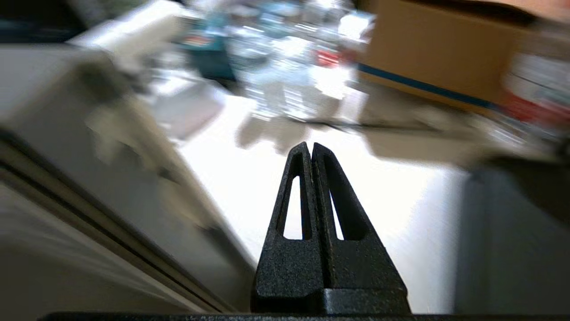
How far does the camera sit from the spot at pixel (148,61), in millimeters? roughly 587 mm
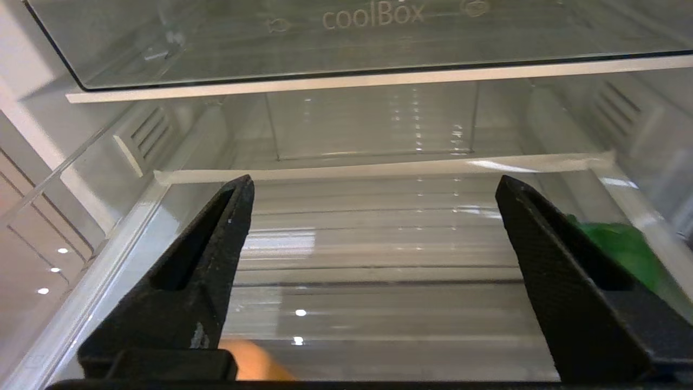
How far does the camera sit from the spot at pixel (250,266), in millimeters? roughly 367 mm
